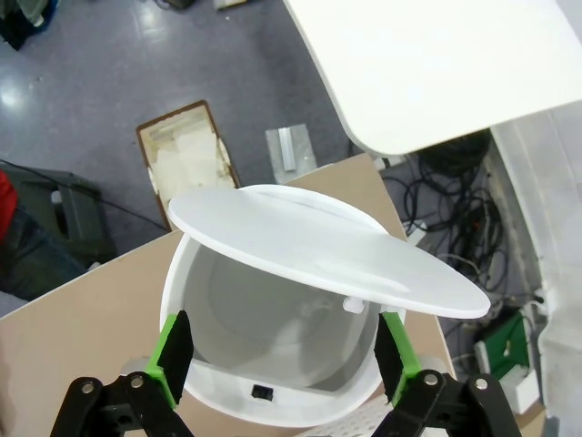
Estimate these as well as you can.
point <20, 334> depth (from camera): 10.5 inches
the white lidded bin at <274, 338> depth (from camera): 8.3 inches
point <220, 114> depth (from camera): 47.3 inches
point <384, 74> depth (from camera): 13.1 inches
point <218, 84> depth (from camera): 47.6 inches
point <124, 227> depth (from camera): 44.5 inches
